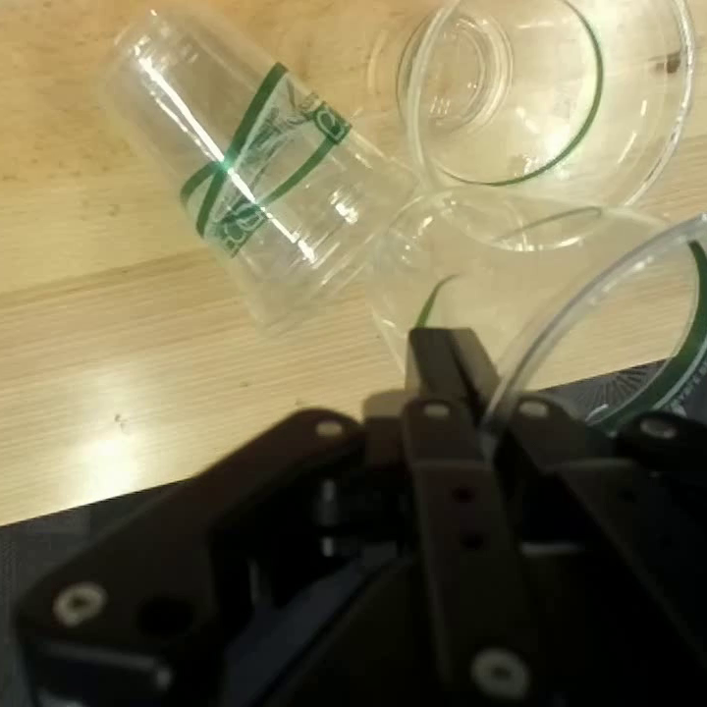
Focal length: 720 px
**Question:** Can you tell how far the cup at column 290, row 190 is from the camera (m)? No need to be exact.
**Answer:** 0.34 meters

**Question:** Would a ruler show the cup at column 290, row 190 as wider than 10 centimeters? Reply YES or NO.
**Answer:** NO

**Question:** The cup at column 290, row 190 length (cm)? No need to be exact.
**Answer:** 15 centimeters

